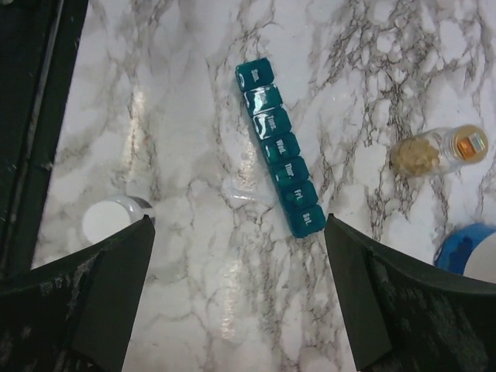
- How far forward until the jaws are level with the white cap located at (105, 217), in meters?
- I'd say 0.061 m.
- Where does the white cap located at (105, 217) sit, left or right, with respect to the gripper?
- Left, no doubt.
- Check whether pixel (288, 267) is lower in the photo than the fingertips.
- Yes.
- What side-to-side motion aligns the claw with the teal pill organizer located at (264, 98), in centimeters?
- Roughly 2.4 cm right.
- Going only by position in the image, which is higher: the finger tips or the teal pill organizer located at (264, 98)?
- In the image, the teal pill organizer located at (264, 98) appears higher than the finger tips.
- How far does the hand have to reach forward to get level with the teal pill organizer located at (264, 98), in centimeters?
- 21.2 cm or so.
